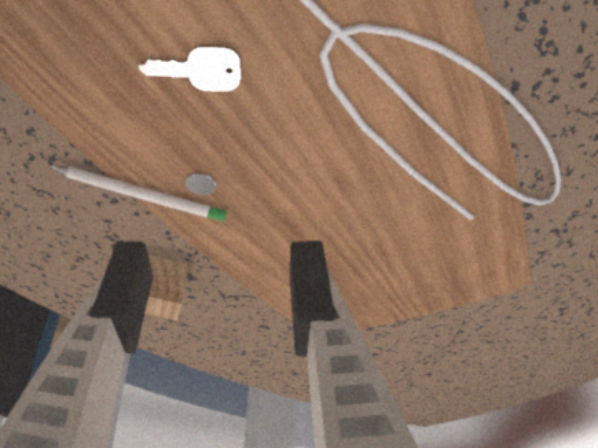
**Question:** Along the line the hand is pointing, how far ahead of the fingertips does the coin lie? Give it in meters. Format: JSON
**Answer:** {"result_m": 0.140}

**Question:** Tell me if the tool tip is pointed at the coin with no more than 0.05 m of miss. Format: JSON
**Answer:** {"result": false}

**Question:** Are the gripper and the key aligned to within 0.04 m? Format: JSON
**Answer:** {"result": true}

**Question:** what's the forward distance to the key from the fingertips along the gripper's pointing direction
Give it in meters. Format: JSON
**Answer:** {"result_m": 0.117}

